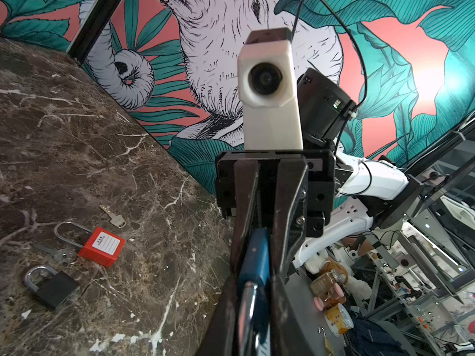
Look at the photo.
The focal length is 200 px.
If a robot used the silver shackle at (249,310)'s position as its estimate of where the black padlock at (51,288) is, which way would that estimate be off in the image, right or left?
right

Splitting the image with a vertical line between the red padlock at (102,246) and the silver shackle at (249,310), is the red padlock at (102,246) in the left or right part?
left

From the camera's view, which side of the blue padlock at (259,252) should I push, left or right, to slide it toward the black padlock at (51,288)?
right

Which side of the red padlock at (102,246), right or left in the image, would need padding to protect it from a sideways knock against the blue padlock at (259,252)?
right

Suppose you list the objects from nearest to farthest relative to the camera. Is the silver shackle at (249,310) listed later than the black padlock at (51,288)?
no

